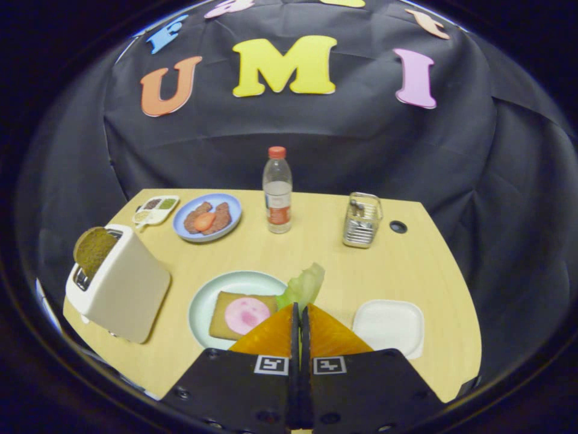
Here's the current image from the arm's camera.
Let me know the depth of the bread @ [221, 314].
27.6 cm

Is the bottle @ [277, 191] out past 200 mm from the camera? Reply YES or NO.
YES

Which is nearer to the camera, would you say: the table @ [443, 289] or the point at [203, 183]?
the table @ [443, 289]

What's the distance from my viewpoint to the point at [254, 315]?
27.8 cm

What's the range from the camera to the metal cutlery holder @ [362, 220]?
39.2 cm

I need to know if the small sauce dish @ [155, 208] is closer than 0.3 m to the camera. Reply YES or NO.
NO

